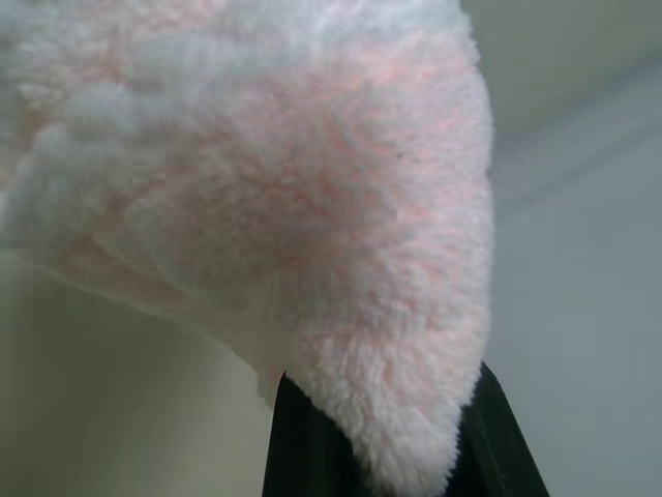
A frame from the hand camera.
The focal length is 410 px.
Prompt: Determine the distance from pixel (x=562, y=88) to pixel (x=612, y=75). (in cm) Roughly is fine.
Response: 11 centimetres

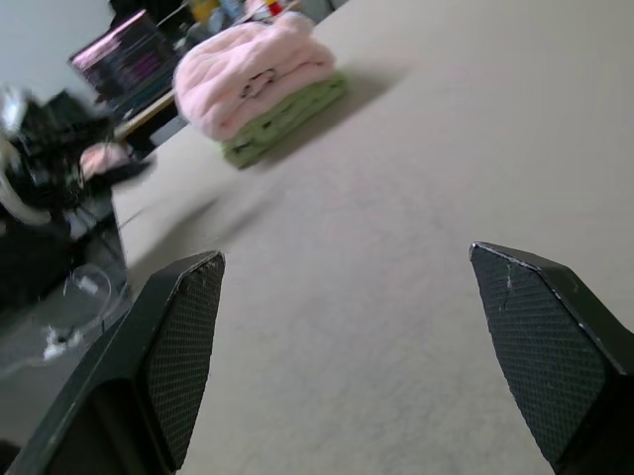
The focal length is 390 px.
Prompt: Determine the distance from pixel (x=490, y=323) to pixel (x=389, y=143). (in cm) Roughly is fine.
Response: 26 centimetres

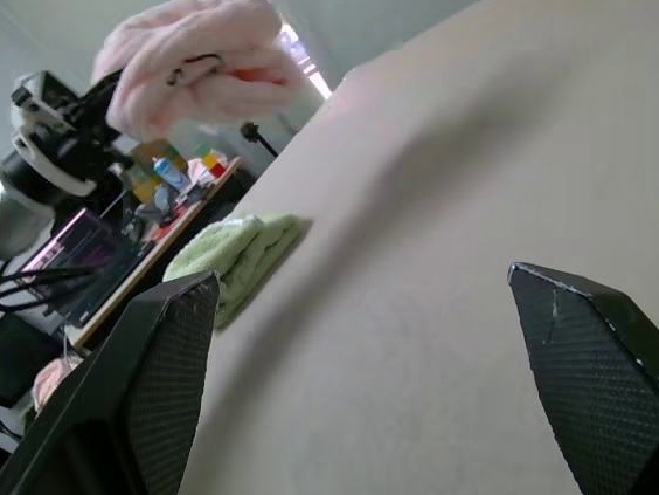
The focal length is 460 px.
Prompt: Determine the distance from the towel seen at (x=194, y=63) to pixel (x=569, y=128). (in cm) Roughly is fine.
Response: 28 centimetres

